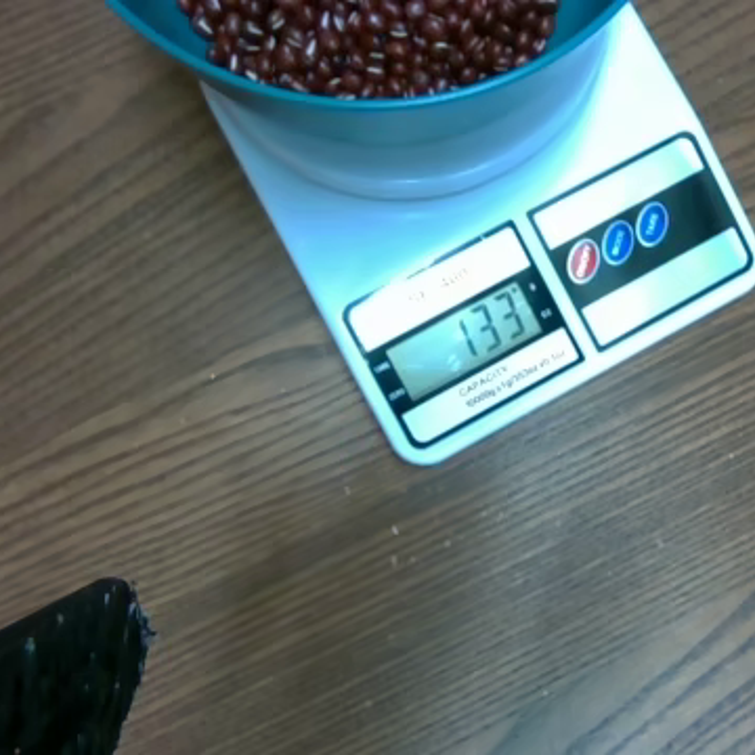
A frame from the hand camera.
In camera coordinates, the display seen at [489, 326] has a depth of 9.3 in.
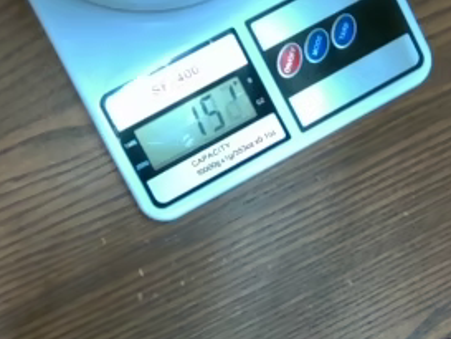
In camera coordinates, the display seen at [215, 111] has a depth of 9.3 in.
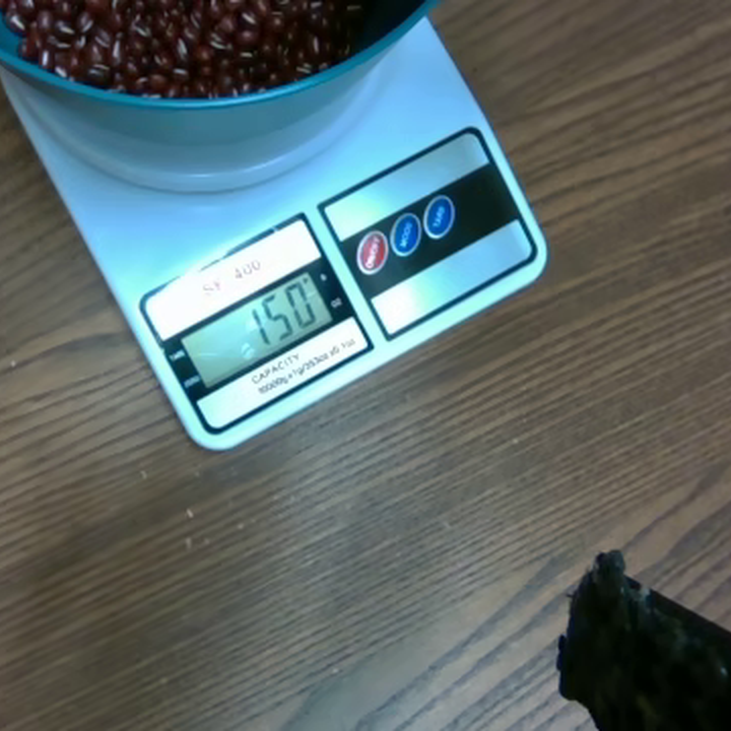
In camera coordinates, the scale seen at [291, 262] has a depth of 9.3 in.
